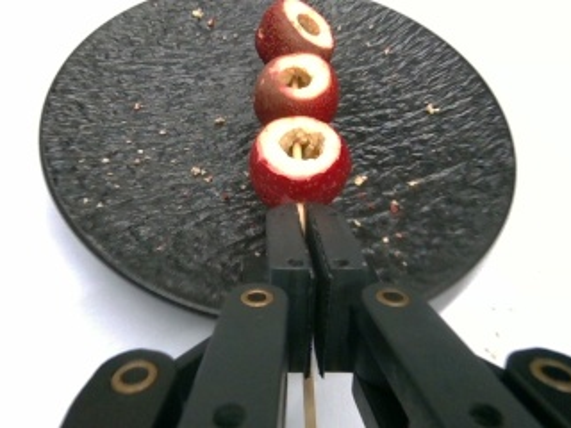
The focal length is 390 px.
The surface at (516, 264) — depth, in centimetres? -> 17.3 centimetres
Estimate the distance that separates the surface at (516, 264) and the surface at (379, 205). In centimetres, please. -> 6.6 centimetres
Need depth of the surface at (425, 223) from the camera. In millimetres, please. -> 159 millimetres
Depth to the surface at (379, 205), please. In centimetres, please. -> 16.6 centimetres
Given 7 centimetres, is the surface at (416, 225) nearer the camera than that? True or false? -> false
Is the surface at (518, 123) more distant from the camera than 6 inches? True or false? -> true
